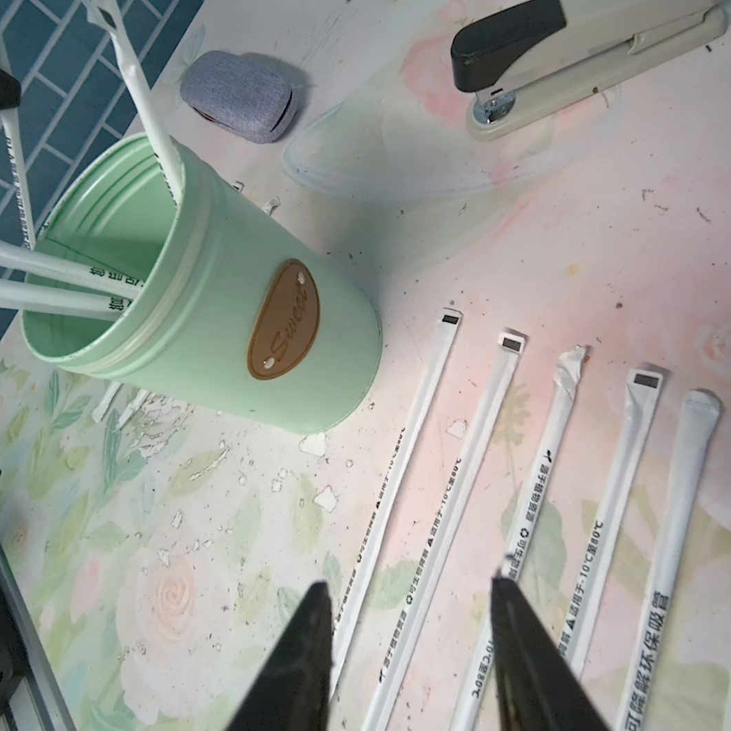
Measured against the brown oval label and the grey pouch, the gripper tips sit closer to the brown oval label.
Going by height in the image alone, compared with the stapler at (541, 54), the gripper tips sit lower.
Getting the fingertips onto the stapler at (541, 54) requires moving 81 millimeters right, 101 millimeters up and 251 millimeters forward.
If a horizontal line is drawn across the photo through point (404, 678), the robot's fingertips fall above it.
